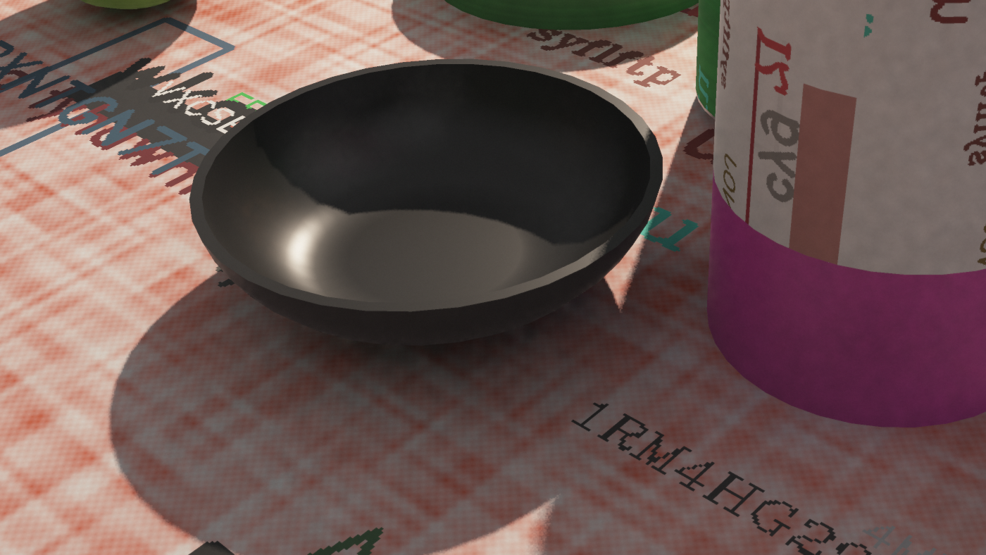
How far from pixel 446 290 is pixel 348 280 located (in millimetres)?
25

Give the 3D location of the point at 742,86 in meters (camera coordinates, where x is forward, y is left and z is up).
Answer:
(0.262, -0.049, 0.037)

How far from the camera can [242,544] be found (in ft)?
0.87

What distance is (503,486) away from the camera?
275 mm

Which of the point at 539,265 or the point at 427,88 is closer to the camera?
the point at 539,265

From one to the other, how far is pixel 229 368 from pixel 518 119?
10.7 cm

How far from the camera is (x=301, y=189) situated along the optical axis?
1.157ft

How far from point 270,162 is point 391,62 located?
0.311 feet

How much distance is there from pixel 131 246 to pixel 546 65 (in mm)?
145

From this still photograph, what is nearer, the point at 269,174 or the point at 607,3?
the point at 269,174

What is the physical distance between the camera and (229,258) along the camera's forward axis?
29.6 cm

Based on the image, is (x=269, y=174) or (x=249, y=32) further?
(x=249, y=32)

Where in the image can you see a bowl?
(427,198)

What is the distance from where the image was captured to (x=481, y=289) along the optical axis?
0.32 m

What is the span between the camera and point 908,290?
26.1 centimetres

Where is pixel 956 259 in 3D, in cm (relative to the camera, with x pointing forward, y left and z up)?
(25.7, -8.9, 0.3)

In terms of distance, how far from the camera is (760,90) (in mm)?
257

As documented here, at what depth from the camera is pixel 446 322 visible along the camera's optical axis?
28.1cm
